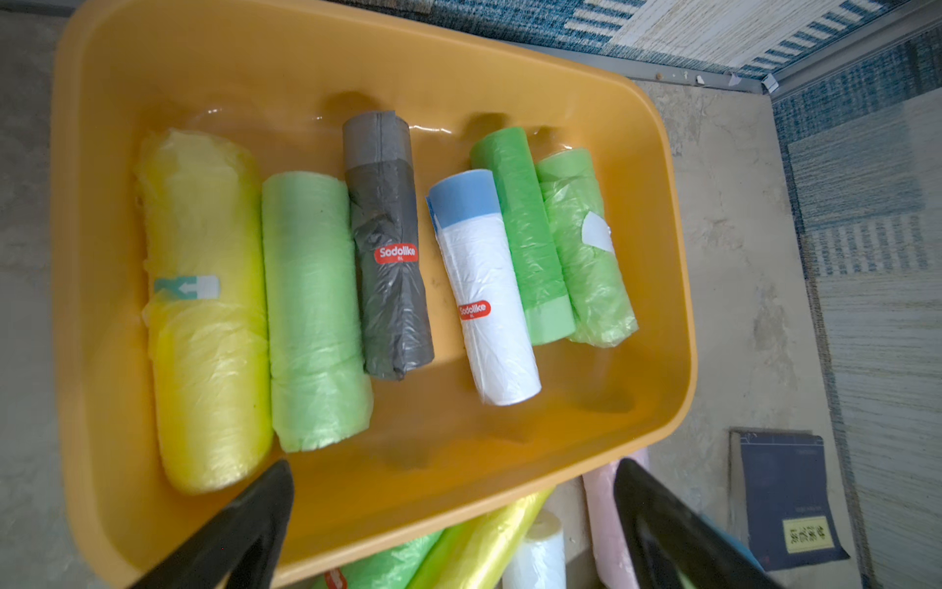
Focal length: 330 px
Q1. To pass between the yellow roll at pixel 197,174 and the pink roll at pixel 610,547 without going around either, which side of the pink roll at pixel 610,547 should the fingers skim past, right or left?
A1. left

Q2. Reading the scene right to left like a line of text, which comes first, the pink roll at pixel 610,547 or the yellow roll at pixel 197,174?
A2. the pink roll

Q3. Leaving out the nearer of the yellow roll at pixel 197,174 and the pink roll at pixel 610,547 to the camera, is the pink roll at pixel 610,547 the one left?
A3. yes

Q4. Suppose a haze effect is added that grows stronger toward the bottom of the picture; which of the green roll at pixel 322,393 or the grey roll at pixel 378,146 looks hazier?
A4. the green roll

